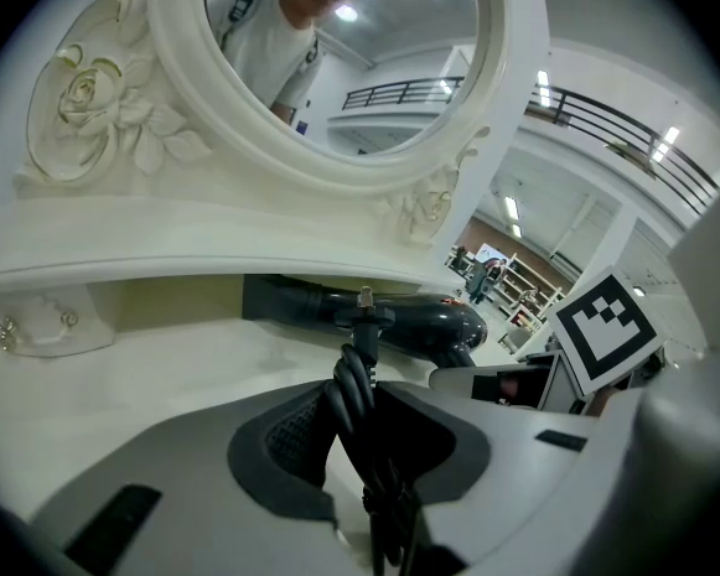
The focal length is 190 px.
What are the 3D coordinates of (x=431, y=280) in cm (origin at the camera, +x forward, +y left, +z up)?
(28.9, -11.5, 1.2)

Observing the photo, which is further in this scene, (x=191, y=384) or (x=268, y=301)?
(x=268, y=301)

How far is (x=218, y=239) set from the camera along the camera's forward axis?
4.65 inches

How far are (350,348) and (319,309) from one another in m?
0.07

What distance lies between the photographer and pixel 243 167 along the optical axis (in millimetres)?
154

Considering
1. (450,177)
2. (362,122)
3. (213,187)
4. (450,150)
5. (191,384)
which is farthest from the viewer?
(362,122)

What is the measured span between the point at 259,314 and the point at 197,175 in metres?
0.16

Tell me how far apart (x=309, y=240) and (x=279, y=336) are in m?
0.11

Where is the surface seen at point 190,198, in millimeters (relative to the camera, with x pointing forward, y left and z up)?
(140, 174, 93)

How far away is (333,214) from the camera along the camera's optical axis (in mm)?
255

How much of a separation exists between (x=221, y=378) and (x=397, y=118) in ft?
15.61

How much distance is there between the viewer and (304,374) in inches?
6.58

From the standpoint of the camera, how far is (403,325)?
18.4 cm

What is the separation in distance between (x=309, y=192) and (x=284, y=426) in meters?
0.23

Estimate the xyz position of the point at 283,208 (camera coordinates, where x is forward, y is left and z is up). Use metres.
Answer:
(0.208, 0.093, 0.097)

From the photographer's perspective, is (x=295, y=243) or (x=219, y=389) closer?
(x=219, y=389)

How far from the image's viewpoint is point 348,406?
0.09m

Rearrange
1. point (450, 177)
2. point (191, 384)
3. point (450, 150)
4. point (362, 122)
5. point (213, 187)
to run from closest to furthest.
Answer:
point (191, 384) < point (213, 187) < point (450, 150) < point (450, 177) < point (362, 122)

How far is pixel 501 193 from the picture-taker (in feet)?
11.30

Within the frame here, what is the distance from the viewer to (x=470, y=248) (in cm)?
512.3

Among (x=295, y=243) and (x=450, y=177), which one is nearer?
(x=295, y=243)

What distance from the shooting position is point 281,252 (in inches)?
5.67

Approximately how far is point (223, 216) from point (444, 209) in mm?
405
